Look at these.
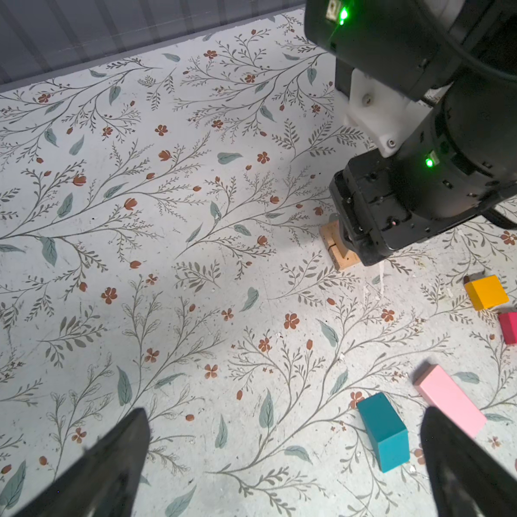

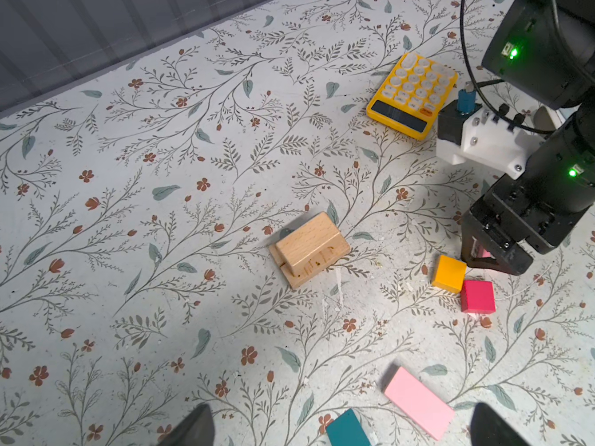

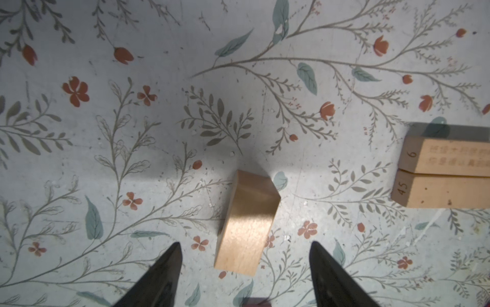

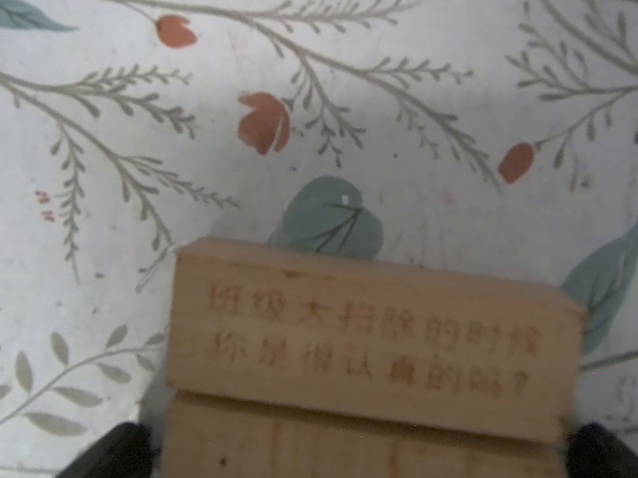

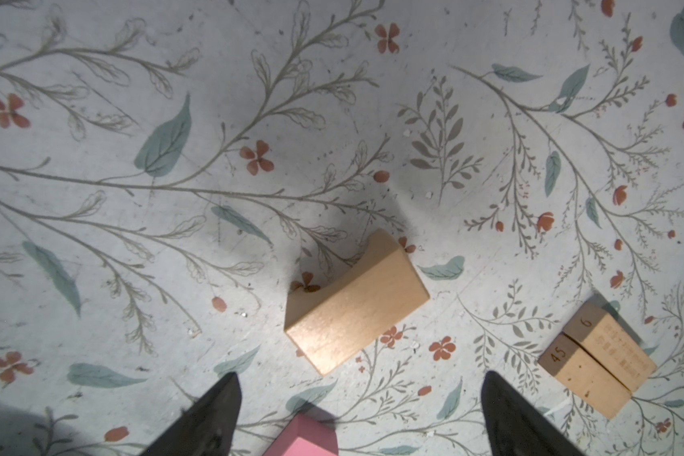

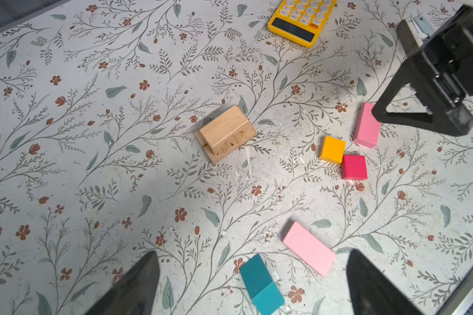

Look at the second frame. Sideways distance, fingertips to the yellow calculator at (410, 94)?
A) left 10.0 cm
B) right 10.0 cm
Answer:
B)
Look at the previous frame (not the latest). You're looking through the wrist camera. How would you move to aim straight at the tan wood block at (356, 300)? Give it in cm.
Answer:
Left 0.1 cm, up 1.2 cm
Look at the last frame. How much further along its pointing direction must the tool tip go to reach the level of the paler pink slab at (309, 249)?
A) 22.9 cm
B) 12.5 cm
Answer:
B)
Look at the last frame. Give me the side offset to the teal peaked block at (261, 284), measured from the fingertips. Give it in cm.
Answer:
Right 1.2 cm
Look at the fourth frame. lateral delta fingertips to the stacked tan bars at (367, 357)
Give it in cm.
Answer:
Right 0.2 cm
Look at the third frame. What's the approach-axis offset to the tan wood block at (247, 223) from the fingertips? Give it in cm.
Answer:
2.0 cm
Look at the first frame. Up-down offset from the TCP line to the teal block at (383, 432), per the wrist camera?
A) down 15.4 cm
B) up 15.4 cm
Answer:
A)
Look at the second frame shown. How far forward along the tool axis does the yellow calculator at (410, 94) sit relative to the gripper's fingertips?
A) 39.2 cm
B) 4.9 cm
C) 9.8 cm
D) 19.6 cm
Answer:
A)
